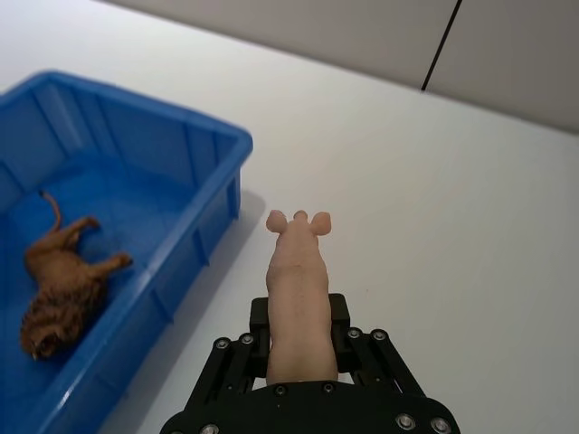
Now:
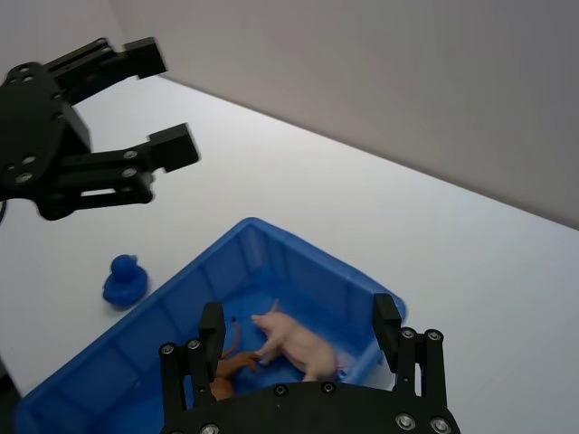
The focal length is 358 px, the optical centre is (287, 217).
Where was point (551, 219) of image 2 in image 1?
[385, 80]
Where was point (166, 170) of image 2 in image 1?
moved
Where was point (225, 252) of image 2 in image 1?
[16, 116]
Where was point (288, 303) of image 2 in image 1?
[122, 179]
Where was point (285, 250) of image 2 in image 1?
[103, 106]
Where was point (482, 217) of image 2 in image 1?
[326, 81]
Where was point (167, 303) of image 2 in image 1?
out of view
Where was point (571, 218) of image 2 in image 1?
[400, 76]
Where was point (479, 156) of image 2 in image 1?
[317, 19]
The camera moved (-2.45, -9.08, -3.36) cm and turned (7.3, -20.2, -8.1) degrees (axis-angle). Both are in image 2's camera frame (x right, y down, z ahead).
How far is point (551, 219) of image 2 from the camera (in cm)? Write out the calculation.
Match in image 1: (385, 80)
Lens distortion: small
Corrected for the turn = (385, 80) rotated by (-7.3, 20.2, 8.1) degrees = (554, 137)
Disparity in y = 137 - 219 = -82 px
Pixels from centre = 137 - 217 = -80 px
Depth = (focal length * move down - pixels from centre * move ahead) / disparity = (358 * (-9.08) - (-80) * (-3.36)) / (-82) = (-3250.64 - 268.8) / (-82) = -3519.44 / (-82) = 42.9 cm
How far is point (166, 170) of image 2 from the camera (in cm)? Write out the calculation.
Match in image 1: it moved, so can't triangulate
Depth by eye ≈ 16.6 cm
